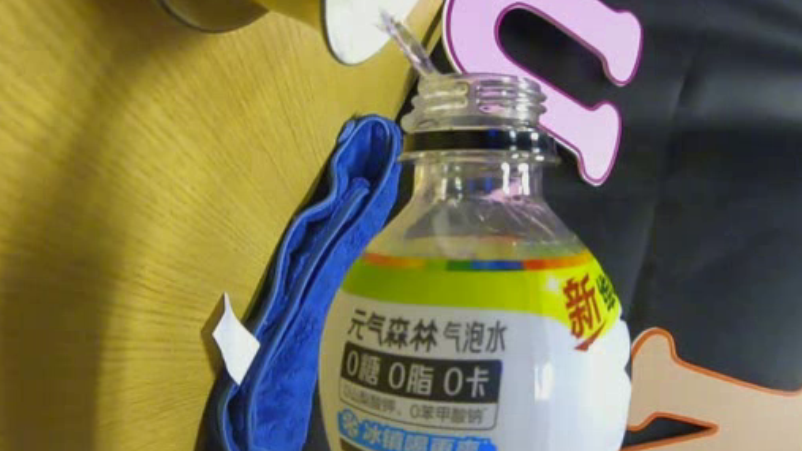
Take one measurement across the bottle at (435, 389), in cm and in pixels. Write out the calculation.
True size ≈ 5.3 cm
Endpoints: (320, 389), (628, 389)
Size in the image = 628 - 320 = 308 px
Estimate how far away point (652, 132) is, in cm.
69.6
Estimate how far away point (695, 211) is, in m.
0.68
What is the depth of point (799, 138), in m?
0.70
